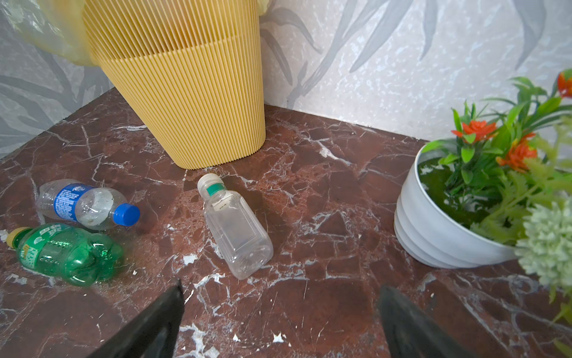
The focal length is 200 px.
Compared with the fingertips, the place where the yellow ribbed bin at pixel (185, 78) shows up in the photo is higher.
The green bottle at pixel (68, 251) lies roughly 31 centimeters from the fingertips.
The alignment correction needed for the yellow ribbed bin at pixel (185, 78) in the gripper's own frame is 11 centimeters left and 8 centimeters up.
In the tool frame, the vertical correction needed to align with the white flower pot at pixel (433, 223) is 4 centimeters down.
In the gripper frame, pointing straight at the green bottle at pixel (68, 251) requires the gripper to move down.
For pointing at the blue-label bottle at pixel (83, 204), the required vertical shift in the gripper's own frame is down.
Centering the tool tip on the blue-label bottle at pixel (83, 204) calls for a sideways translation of 28 centimeters left.
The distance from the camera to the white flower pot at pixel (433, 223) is 20 centimeters.
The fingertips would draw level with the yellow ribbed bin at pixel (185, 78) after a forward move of 22 centimeters.
